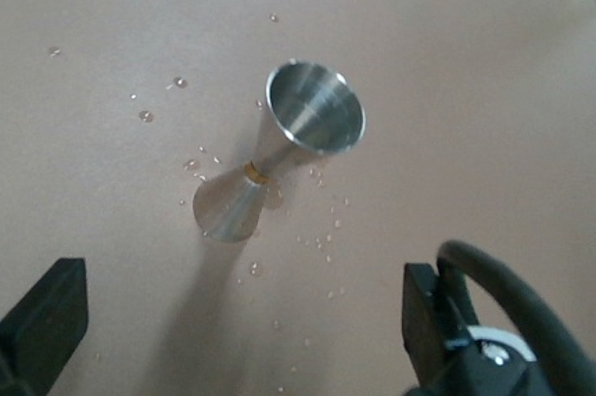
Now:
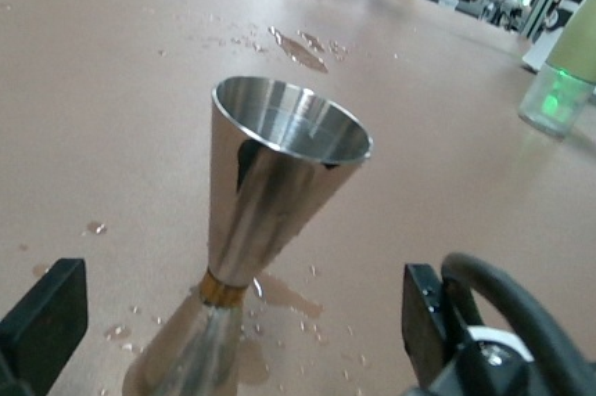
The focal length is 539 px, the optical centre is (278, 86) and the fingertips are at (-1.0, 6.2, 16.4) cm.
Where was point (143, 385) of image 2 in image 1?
[205, 207]
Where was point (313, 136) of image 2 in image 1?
[323, 127]
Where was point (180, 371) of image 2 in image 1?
[228, 209]
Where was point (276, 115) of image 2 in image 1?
[302, 111]
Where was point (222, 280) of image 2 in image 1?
[258, 171]
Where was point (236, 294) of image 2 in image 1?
[266, 179]
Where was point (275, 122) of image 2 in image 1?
[300, 117]
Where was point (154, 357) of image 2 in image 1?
[213, 192]
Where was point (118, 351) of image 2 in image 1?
[191, 176]
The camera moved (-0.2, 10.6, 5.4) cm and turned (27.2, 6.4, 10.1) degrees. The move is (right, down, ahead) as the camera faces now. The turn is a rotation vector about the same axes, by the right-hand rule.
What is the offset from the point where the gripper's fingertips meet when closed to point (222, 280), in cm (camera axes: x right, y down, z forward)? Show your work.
Match in image 1: (258, 171)
Lens distortion: small
Corrected for the turn = (258, 171) rotated by (-27.2, -6.4, -10.1) degrees = (230, 491)
Shift in y = 491 - 280 = 211 px
Pixels from centre = 491 - 86 = 405 px
Depth = (focal length * move down - pixels from centre * move ahead) / shift = (539 * 10.6 - 405 * 5.4) / 211 = (5713.4 - 2187) / 211 = 3526.4 / 211 = 16.7 cm
Right of the camera = (x - centre x) * depth / focal length = (222 - 278) * 16.7 / 539 = -1.7 cm
Down from the camera = (y - centre y) * depth / focal length = (280 - 86) * 16.7 / 539 = 6.0 cm
Offset = (right, down, depth) - fingertips = (-1.7, 6.0, 16.7) - (-1.0, 6.2, 16.4) = (-0.7, -0.2, 0.3) cm
Would the fingertips close on that exact spot? yes
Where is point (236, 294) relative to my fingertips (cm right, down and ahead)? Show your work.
Match in image 1: (266, 179)
Lens distortion: small
Corrected for the turn = (266, 179) rotated by (-27.2, -6.4, -10.1) degrees = (242, 500)
Shift in y = 500 - 294 = 206 px
Pixels from centre = 500 - 86 = 414 px
Depth = (focal length * move down - pixels from centre * move ahead) / shift = (539 * 10.6 - 414 * 5.4) / 206 = (5713.4 - 2235.6) / 206 = 3477.8 / 206 = 16.9 cm
Right of the camera = (x - centre x) * depth / focal length = (236 - 278) * 16.9 / 539 = -1.3 cm
Down from the camera = (y - centre y) * depth / focal length = (294 - 86) * 16.9 / 539 = 6.5 cm
Offset = (right, down, depth) - fingertips = (-1.3, 6.5, 16.9) - (-1.0, 6.2, 16.4) = (-0.3, 0.3, 0.5) cm
Would the fingertips close on that exact spot? yes
